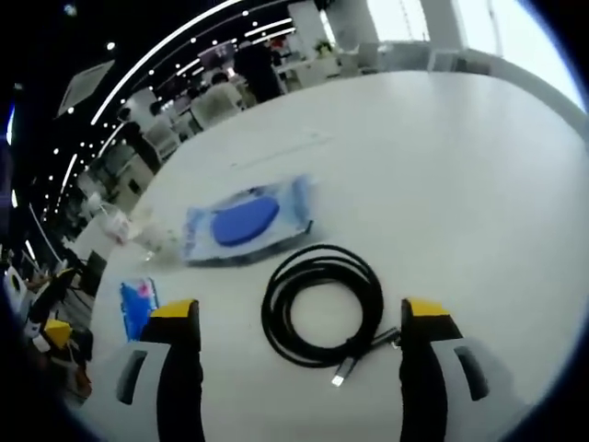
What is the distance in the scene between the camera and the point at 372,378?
10.6cm

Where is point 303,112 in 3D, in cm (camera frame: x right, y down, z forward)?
(1.3, -30.3, 51.0)

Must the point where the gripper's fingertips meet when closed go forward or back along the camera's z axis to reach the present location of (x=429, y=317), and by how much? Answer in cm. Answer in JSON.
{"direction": "back", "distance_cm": 5.8}

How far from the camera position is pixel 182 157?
2.197 feet

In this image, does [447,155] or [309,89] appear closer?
[447,155]

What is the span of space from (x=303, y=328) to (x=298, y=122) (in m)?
0.46

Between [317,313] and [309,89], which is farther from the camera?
[309,89]

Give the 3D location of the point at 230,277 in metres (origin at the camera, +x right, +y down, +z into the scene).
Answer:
(-0.081, 0.072, 0.216)

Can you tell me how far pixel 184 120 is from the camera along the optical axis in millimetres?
2722

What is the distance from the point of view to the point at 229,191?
1.135 ft

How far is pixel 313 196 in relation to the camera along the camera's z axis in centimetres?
26.0

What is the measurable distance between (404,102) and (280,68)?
2.71 m

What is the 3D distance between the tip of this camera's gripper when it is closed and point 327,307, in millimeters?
44

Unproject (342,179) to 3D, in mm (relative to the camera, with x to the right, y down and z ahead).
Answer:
(62, -53, 265)

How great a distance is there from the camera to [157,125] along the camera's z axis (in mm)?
1961

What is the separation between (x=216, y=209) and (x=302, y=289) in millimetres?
202

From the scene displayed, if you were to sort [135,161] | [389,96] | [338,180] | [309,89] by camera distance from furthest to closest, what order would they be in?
[135,161] → [309,89] → [389,96] → [338,180]

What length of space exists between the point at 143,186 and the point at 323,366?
4.92m

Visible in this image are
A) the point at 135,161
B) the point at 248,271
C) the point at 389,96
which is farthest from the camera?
the point at 135,161

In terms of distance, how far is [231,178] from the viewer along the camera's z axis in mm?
376

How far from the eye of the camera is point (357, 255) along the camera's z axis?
0.605 feet

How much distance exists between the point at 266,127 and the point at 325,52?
2.77 metres

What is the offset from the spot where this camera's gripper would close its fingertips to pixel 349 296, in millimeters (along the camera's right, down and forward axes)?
(34, 15, 33)

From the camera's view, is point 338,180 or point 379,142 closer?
point 338,180

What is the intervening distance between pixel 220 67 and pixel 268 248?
130.75 inches

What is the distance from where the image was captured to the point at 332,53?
85.07 inches

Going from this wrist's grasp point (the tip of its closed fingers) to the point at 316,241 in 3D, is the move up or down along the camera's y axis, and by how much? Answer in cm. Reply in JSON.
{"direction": "up", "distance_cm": 2.9}
